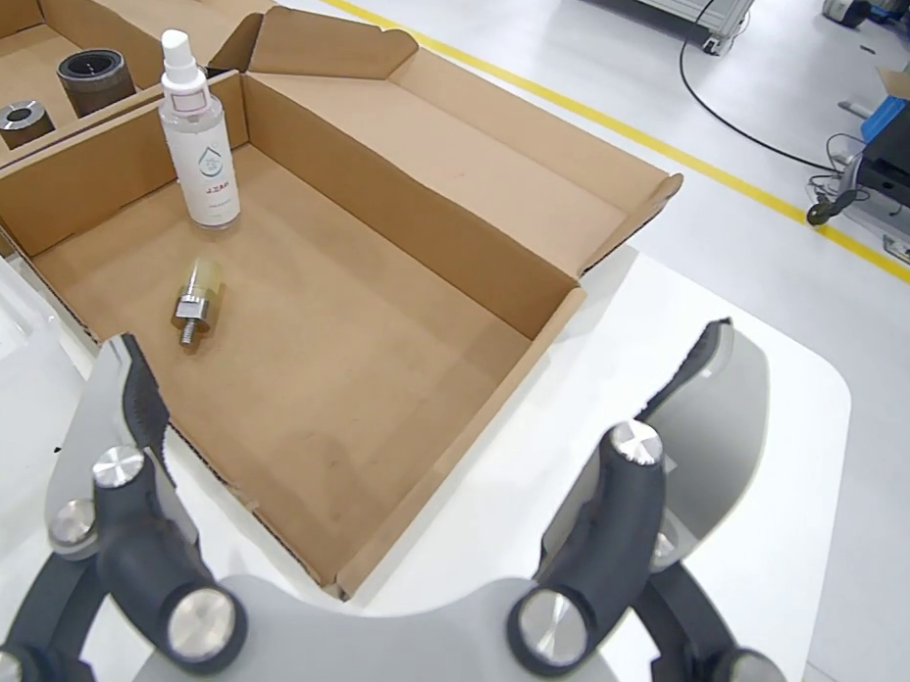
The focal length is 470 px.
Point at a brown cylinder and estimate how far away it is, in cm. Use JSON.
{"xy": [94, 76], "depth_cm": 35.8}
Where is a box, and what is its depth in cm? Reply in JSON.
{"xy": [408, 249], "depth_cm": 38.0}
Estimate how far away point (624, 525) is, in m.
0.073
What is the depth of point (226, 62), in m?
0.395
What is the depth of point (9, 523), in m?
0.242
